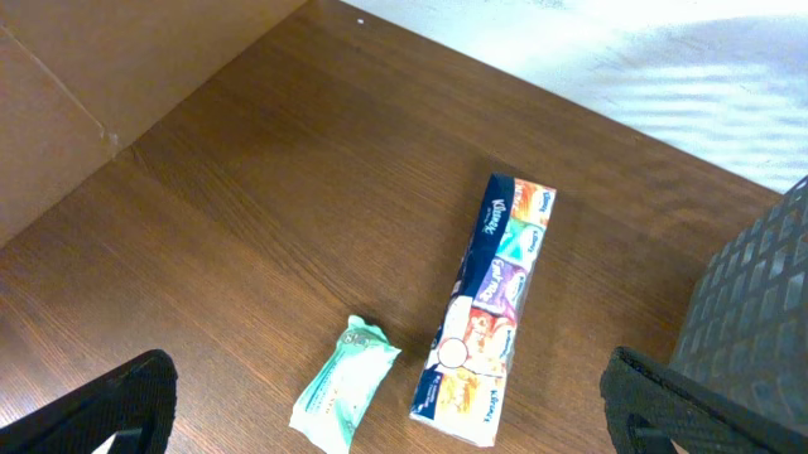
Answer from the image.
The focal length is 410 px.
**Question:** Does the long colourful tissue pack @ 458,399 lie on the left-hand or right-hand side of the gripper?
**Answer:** Right

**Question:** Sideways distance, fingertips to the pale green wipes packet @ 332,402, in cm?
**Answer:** 6.6 centimeters left

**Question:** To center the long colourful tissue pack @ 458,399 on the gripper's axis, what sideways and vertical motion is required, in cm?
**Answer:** 4.6 centimeters right, then 21.3 centimeters down

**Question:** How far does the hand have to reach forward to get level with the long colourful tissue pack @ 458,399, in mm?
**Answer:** About 179 millimeters

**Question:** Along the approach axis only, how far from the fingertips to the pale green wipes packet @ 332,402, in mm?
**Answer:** About 193 millimeters

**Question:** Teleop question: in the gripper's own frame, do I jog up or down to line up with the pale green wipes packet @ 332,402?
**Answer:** Down

